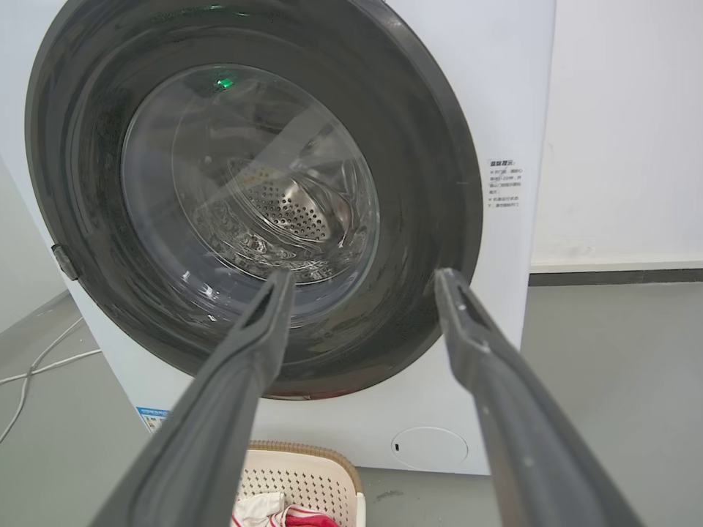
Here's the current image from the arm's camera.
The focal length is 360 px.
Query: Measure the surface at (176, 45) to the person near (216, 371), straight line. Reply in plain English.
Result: I'd need a view that shows the person, and this one doesn't.
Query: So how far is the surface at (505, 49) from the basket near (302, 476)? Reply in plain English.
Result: Roughly 588 mm.
